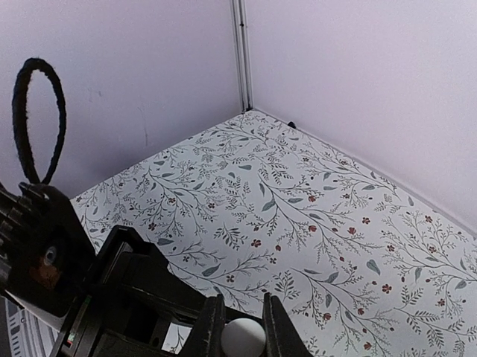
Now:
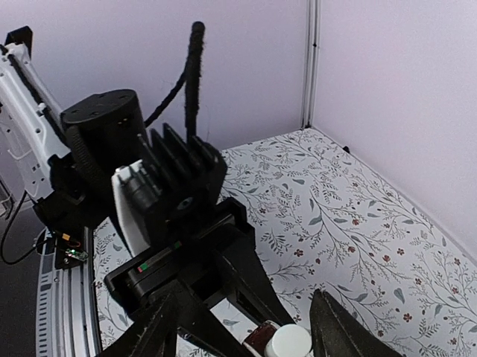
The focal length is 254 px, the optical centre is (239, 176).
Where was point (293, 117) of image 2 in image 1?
[231, 102]
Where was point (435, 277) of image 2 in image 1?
[408, 239]
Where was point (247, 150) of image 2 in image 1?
[187, 145]
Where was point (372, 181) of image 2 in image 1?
[323, 152]
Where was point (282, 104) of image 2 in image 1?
[217, 91]
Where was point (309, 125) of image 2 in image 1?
[250, 107]
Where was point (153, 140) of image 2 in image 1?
moved
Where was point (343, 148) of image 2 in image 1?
[288, 124]
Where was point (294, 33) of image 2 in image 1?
[218, 17]
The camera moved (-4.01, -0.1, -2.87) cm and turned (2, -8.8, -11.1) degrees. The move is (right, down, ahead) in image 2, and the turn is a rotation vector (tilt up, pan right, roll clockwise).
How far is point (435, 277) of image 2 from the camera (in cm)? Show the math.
Match in image 1: (408, 239)
Lens distortion: too large to triangulate
Depth: about 36.1 cm
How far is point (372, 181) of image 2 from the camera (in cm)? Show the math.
Match in image 1: (323, 152)
Lens distortion: too large to triangulate
Depth: about 59.4 cm
